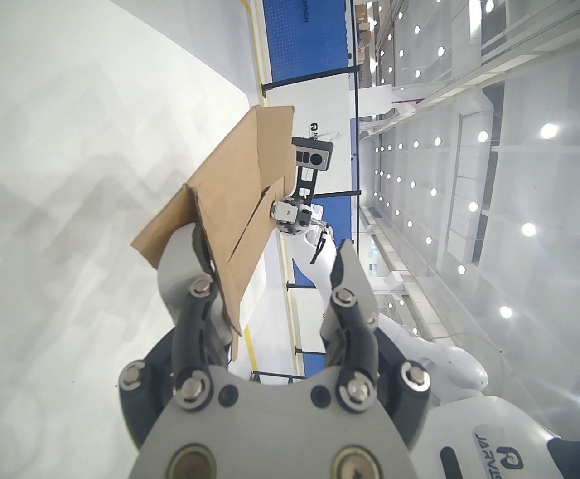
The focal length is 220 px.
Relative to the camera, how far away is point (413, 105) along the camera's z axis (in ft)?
14.897

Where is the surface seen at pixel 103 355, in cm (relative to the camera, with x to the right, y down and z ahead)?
(-17.5, 11.3, 20.8)

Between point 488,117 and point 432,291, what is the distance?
3600 mm

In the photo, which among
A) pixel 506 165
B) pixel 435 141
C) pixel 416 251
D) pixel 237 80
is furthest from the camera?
pixel 416 251

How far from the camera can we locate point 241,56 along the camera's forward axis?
2.102 meters

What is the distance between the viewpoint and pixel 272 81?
2.687 metres

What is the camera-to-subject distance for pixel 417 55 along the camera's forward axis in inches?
164.96

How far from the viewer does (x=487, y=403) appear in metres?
0.339

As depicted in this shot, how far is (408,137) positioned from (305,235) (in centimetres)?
665.0

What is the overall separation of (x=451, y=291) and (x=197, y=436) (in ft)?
18.968

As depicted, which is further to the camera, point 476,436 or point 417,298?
point 417,298

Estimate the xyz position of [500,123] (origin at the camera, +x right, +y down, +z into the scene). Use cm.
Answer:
(347.4, -186.4, 305.7)

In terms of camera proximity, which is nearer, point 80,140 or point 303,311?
point 80,140

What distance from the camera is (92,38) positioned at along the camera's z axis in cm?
18.5

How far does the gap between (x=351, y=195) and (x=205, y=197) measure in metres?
2.914

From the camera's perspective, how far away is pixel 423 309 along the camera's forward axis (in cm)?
491.2

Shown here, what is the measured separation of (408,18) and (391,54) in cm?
74.5

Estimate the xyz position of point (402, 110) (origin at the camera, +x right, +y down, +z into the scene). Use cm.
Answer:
(271.9, -286.8, 453.6)

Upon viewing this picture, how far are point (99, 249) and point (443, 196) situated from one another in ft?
19.153

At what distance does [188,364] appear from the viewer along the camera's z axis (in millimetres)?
64

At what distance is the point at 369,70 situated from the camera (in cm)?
479.8

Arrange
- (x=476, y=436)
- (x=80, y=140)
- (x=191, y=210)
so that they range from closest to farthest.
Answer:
1. (x=191, y=210)
2. (x=80, y=140)
3. (x=476, y=436)

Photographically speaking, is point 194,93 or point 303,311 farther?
point 303,311
